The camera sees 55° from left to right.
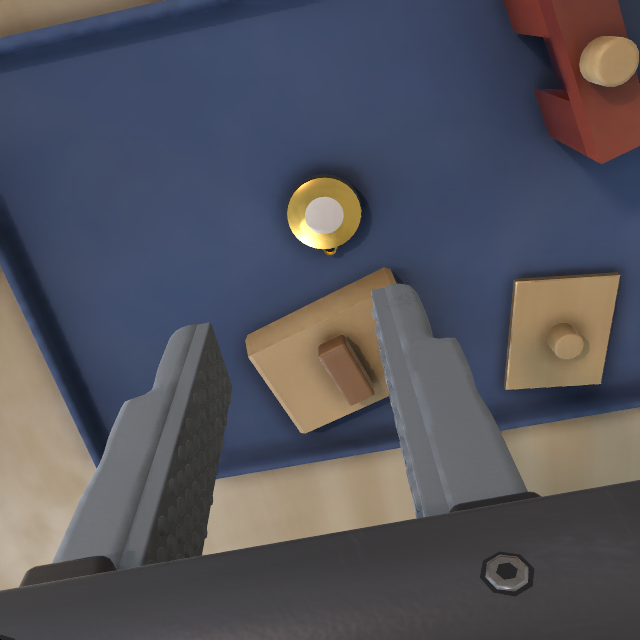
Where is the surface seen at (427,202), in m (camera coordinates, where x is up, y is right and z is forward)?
(0.044, 0.040, 0.230)

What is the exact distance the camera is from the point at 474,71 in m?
0.21

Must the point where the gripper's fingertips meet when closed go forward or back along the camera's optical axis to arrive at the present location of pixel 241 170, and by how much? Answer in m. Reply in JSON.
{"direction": "forward", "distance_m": 0.071}

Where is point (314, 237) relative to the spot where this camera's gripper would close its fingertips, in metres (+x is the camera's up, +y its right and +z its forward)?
(0.036, 0.003, 0.075)

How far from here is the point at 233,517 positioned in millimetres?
306

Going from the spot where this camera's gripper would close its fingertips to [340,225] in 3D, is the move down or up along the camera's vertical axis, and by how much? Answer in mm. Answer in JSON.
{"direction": "up", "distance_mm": 40}

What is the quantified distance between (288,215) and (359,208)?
0.03m

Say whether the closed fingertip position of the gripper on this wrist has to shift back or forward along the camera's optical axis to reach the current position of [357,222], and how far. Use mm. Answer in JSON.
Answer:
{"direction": "forward", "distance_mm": 73}

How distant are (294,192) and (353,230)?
2.6 centimetres

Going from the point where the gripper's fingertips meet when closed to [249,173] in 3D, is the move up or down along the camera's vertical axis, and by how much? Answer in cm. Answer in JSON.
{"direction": "up", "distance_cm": 5.8}

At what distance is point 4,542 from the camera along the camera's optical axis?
311 mm

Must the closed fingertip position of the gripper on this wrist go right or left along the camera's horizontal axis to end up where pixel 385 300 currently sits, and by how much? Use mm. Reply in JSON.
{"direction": "right", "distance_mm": 20}

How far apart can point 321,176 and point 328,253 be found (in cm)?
3.0

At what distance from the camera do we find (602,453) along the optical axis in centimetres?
29.3

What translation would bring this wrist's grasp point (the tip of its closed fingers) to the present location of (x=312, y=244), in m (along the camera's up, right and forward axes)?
(0.033, 0.002, 0.077)

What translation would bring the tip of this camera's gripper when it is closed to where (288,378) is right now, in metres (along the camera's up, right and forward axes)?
(-0.019, -0.008, 0.100)

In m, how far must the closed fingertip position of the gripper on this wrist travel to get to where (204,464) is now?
0.04

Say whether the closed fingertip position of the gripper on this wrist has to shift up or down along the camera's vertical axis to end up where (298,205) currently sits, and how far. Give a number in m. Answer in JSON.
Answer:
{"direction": "up", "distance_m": 0.046}

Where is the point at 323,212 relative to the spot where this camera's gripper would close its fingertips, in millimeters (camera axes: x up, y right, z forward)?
(44, 7, 70)

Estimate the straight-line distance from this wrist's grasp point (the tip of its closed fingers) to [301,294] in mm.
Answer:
95
